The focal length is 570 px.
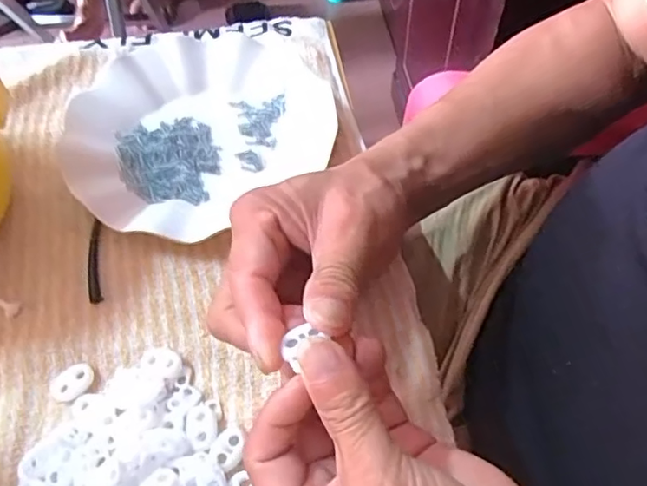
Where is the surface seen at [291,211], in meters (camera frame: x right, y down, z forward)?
(-0.015, -0.015, 0.263)

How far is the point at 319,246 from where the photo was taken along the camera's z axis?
10.20 inches

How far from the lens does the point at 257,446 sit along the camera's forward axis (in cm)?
22.8

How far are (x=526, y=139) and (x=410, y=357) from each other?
0.15m

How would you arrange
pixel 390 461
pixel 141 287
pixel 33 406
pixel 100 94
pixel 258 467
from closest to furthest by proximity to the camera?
pixel 390 461 → pixel 258 467 → pixel 33 406 → pixel 141 287 → pixel 100 94

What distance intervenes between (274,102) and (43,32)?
1.03 m

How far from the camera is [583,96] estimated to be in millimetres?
359

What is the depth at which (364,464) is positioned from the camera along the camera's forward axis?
20.2 centimetres

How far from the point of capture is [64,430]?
28.8 centimetres

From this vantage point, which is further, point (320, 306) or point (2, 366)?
point (2, 366)

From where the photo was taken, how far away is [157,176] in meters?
0.38

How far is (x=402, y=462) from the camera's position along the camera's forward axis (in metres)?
0.21

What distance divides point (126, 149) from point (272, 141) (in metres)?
0.10

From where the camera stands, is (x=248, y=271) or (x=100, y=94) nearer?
(x=248, y=271)

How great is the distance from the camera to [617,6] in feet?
1.19

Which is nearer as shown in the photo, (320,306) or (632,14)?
(320,306)

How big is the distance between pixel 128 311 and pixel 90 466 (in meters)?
0.09

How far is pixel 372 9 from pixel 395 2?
236mm

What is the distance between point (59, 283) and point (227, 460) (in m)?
0.15

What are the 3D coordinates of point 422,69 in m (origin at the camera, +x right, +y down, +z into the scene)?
(0.178, -0.310, 1.012)

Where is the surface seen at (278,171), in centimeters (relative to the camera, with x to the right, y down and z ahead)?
(-3.1, -4.9, 38.6)

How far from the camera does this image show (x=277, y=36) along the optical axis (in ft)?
1.54

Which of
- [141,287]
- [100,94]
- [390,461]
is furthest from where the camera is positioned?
[100,94]
